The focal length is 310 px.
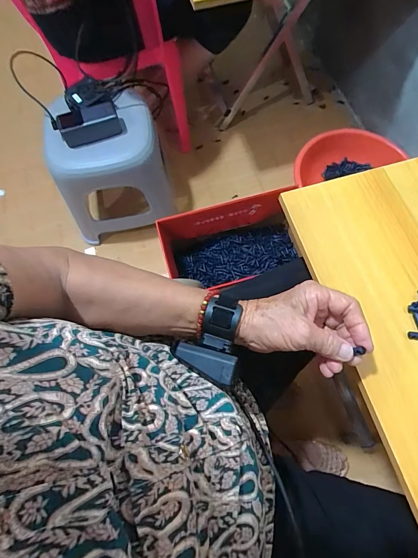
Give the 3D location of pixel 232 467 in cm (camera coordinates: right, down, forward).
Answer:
(2.2, 17.3, 28.6)

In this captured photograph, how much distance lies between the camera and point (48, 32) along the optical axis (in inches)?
28.45

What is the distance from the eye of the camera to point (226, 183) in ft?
3.423

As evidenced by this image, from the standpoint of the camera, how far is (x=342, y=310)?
0.319 metres

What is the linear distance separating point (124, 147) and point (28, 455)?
0.697m

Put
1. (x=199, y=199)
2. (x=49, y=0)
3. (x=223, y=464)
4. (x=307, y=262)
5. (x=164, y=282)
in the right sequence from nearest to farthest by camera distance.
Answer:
(x=223, y=464)
(x=164, y=282)
(x=307, y=262)
(x=49, y=0)
(x=199, y=199)

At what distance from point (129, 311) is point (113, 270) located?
46 mm

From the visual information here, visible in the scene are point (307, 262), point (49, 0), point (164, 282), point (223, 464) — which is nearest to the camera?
point (223, 464)

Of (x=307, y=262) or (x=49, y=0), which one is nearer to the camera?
(x=307, y=262)

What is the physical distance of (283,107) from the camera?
1151 millimetres

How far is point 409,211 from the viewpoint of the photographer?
16.21 inches

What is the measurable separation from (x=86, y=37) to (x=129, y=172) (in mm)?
290

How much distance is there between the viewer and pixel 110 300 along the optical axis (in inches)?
12.55

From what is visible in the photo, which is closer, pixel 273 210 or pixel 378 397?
pixel 378 397

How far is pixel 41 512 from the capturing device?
185 millimetres

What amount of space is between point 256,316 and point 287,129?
3.236 feet

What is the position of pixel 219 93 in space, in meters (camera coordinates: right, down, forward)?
(0.041, -0.691, 1.162)

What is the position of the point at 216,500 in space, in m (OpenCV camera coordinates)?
(0.007, 0.189, 0.266)

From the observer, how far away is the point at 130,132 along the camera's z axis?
733mm

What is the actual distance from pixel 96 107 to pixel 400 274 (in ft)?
2.273

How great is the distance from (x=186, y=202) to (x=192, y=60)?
1.352ft

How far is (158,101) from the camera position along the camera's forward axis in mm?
929

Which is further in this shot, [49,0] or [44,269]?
[49,0]
